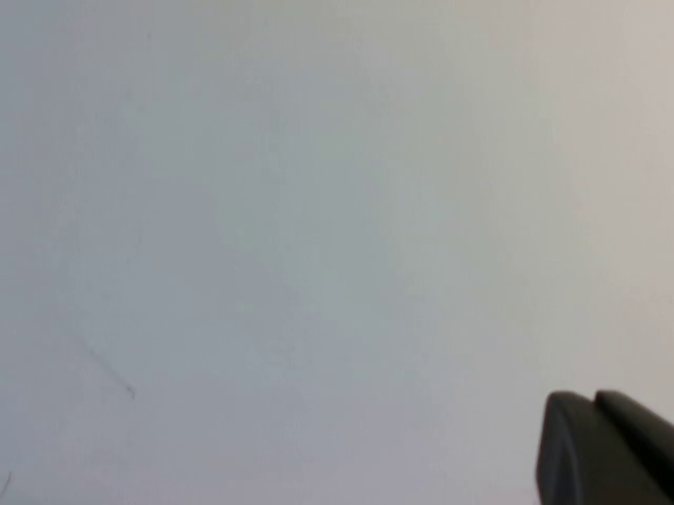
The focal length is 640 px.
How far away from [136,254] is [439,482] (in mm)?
351

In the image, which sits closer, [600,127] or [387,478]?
[600,127]

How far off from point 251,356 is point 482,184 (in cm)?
25.9

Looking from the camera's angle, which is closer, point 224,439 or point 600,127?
point 600,127

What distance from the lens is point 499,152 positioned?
0.555 meters

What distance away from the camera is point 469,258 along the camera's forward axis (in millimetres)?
569

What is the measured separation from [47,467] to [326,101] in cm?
42.8

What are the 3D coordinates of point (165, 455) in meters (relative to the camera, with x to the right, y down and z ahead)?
(-0.159, 0.178, 0.603)

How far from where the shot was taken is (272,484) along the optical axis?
605 millimetres

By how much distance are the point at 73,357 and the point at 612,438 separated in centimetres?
57.0

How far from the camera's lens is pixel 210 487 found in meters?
0.608

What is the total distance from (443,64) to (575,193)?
15.9 centimetres

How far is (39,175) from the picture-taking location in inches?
22.17

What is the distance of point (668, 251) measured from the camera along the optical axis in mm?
567

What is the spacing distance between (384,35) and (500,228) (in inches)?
7.66

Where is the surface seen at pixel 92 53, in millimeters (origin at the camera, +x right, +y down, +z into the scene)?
(-206, -181, 546)

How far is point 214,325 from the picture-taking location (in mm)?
583

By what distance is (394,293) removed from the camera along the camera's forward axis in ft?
1.888

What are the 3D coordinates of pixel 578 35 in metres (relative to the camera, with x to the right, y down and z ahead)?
(0.205, -0.194, 0.542)

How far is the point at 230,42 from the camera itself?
546mm
